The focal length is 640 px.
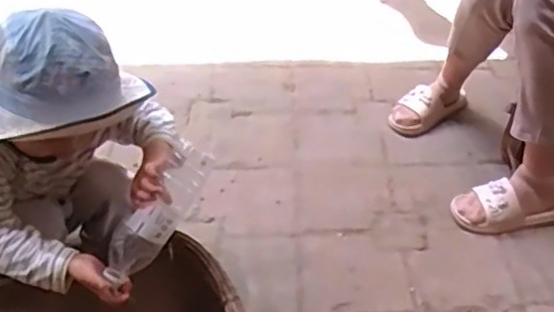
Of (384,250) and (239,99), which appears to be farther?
(239,99)

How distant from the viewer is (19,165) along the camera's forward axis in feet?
3.245

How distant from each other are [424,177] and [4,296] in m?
0.851

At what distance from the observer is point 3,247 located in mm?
961

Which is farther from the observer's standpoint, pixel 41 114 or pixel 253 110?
pixel 253 110

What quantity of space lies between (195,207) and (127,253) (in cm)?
44.1

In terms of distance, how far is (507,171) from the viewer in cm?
140.4

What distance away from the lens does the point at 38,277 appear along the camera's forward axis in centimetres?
95.9

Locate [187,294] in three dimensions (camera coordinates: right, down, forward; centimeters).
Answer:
(-13.7, 22.1, 105.7)

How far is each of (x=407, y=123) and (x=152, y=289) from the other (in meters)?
0.773

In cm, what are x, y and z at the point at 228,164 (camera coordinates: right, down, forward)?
(-10.0, 1.9, 144.7)

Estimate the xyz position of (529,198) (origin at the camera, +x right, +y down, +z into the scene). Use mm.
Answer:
(528, 89, 1268)

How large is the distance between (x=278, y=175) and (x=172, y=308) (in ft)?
1.477

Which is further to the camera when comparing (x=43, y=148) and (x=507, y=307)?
(x=507, y=307)

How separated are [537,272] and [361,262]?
13.85 inches

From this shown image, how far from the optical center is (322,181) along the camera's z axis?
1.423 metres

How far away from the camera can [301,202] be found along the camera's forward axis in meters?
1.365

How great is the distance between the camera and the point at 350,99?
1.704 meters

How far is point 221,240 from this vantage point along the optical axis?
129.3 cm

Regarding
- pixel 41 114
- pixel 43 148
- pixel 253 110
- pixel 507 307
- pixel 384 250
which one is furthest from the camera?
pixel 253 110

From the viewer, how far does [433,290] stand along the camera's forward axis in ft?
3.821

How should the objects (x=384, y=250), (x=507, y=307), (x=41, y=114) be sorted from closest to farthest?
(x=41, y=114) < (x=507, y=307) < (x=384, y=250)

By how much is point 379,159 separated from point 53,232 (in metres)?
0.721
